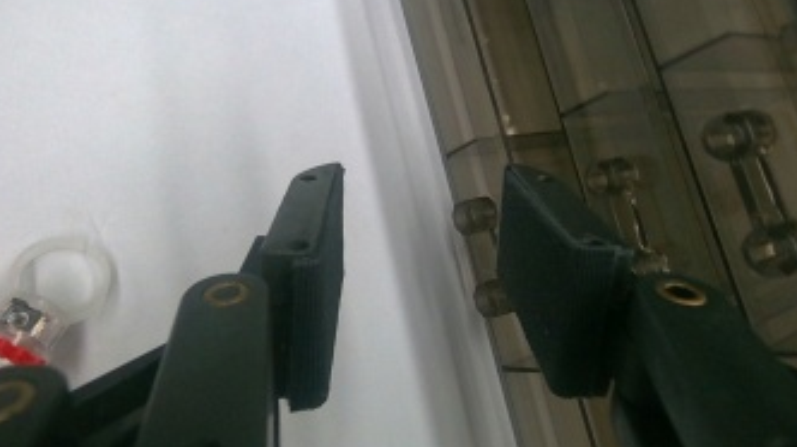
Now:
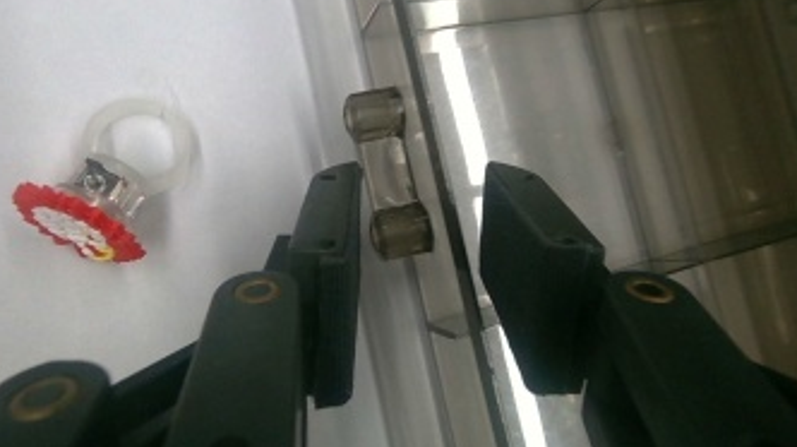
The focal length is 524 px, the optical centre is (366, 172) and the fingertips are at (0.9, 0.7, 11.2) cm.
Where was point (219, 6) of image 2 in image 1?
[144, 151]
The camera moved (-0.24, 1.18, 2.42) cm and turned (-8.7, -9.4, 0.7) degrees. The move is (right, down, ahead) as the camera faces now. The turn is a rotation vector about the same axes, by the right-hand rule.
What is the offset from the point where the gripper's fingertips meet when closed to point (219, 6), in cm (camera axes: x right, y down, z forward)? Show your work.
Same point in image 1: (144, 151)
Lens distortion: small
Without the rotation = (144, 151) rotated by (8.7, 9.4, -0.7) degrees = (236, 75)
Disparity in y = 75 - 6 = 69 px
Pixels from centre = 75 - 172 = -97 px
Depth = (focal length * move down - pixels from centre * move ahead) / disparity = (524 * 1.18 - (-97) * 2.42) / 69 = (618.32 - (-234.74)) / 69 = 853.06 / 69 = 12.4 cm
Right of the camera = (x - centre x) * depth / focal length = (219 - 366) * 12.4 / 524 = -3.5 cm
Down from the camera = (y - centre y) * depth / focal length = (6 - 172) * 12.4 / 524 = -3.9 cm
From the fingertips = (right, down, depth) - fingertips = (-3.5, -3.9, 12.4) - (0.9, 0.7, 11.2) = (-4.4, -4.6, 1.2) cm
Between the fingers? no
